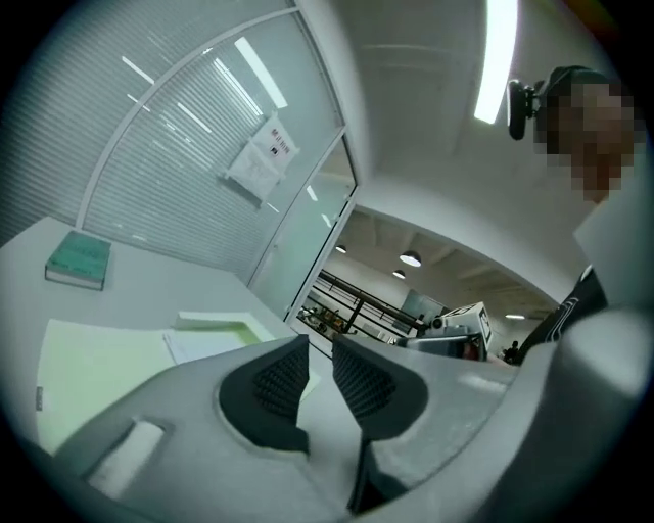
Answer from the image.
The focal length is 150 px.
**Estimate the true distance between the spot at x=320, y=143 and the spot at x=337, y=145. Roughly is fine.**
~409 mm.

**quick q: the spot at x=337, y=145 under 2200 mm from the cam? Answer yes or no.**
Yes.

**Identify whichever of the spot at x=214, y=260 and the spot at x=320, y=143 lies farther from the camera.**
The spot at x=320, y=143.

**Please report the distance between the lens and the spot at x=221, y=272. Roughly is fine.**
~837 mm.

**What's the range from the camera to the spot at x=305, y=237? Roughly is fine.**
~1786 mm.

